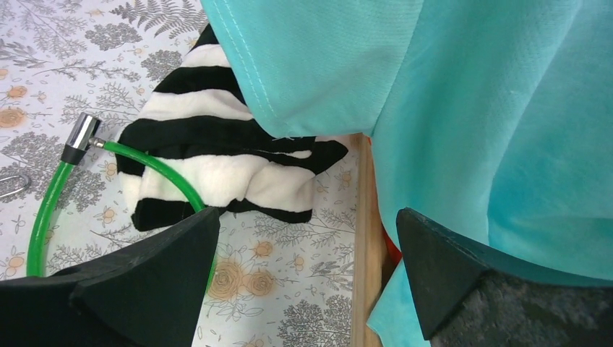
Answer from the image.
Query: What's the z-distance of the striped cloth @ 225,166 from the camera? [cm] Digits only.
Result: 34.0
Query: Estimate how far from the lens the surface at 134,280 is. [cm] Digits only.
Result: 7.9
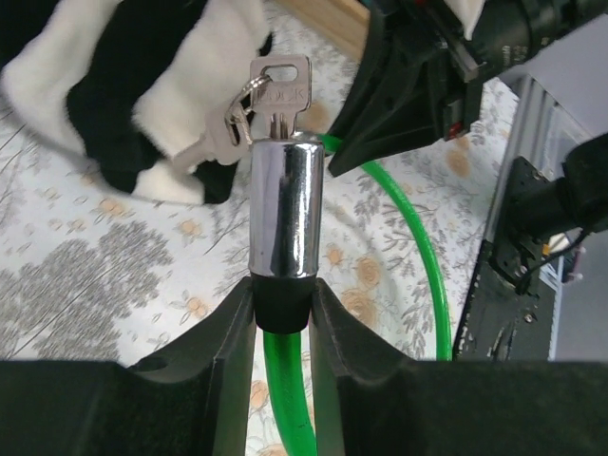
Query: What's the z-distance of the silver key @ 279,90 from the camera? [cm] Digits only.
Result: 13.3
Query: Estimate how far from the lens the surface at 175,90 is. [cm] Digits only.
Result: 29.0
